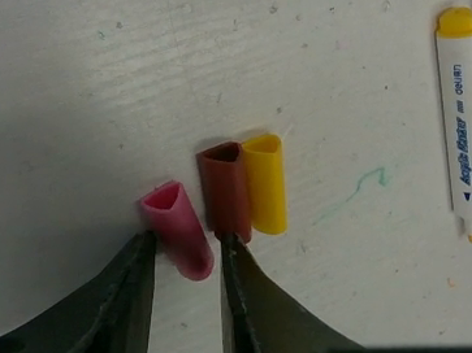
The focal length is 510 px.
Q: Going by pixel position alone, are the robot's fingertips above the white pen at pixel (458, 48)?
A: no
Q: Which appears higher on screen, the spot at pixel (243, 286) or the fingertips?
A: the fingertips
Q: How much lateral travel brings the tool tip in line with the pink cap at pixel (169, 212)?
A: left by 7 millimeters
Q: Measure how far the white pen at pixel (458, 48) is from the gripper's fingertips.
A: ~109 millimeters
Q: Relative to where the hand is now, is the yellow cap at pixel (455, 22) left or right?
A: right
